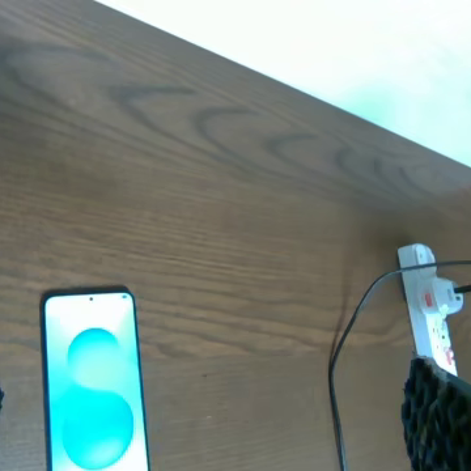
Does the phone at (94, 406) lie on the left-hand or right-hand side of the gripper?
left
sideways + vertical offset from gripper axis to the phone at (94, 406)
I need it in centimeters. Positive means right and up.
-8.6, -18.1
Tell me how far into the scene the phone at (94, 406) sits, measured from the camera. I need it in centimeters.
31.7
